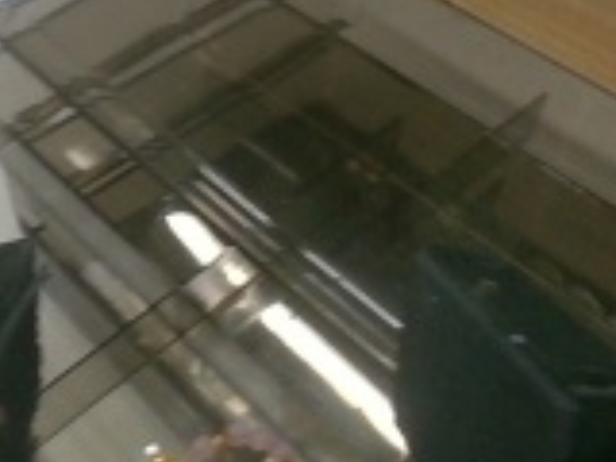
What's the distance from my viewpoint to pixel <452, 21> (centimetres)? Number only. 26.2
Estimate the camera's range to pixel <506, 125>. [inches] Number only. 9.7
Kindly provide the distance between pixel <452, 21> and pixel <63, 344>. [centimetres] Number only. 15.1
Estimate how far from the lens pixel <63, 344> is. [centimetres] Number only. 24.9
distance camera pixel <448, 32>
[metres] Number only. 0.264
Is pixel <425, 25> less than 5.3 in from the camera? nope
